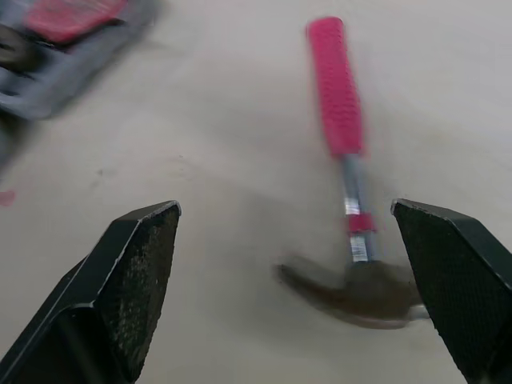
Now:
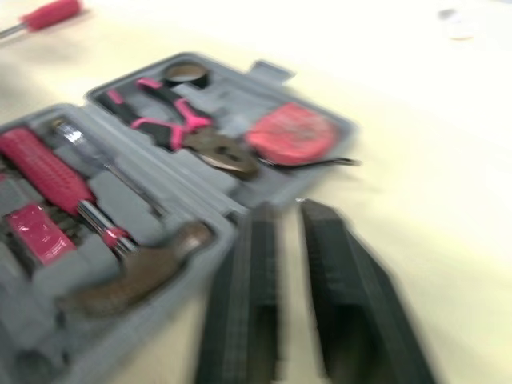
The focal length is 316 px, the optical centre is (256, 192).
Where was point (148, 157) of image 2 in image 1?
out of view
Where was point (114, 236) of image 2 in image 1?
out of view
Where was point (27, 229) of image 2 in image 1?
out of view
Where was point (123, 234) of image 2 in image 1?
out of view
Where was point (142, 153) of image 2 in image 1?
out of view
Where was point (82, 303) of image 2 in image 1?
out of view
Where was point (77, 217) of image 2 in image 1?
out of view
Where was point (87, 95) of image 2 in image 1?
out of view
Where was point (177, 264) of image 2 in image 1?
out of view
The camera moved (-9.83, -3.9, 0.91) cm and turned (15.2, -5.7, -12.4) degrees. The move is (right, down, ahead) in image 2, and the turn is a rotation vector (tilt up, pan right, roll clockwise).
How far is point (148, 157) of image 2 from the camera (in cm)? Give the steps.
Same point in image 1: out of view, so can't triangulate
Depth by eye ≈ 21.1 cm
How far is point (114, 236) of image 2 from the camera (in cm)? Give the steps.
Same point in image 1: out of view, so can't triangulate
Depth by eye ≈ 17.0 cm
